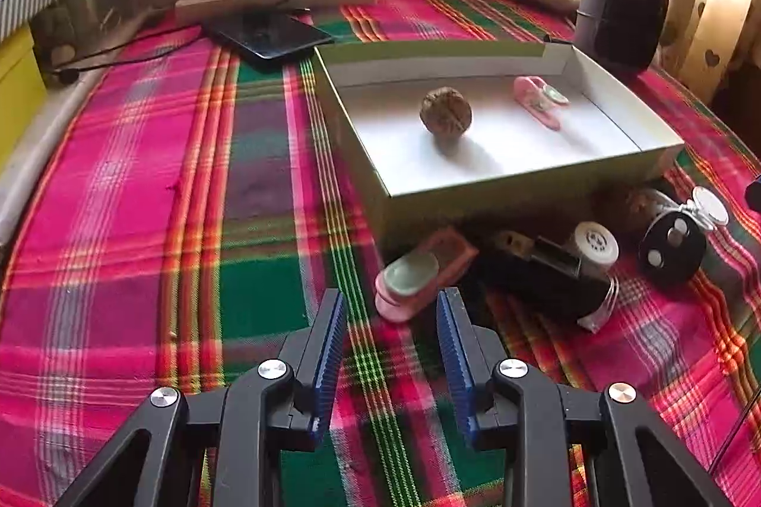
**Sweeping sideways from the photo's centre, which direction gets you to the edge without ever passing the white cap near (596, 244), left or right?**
left

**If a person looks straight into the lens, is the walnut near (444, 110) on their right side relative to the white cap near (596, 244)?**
yes

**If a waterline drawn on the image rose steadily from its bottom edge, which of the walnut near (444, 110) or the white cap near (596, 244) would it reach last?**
the walnut

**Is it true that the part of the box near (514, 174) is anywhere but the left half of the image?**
yes

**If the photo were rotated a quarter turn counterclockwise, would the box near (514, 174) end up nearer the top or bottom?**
top

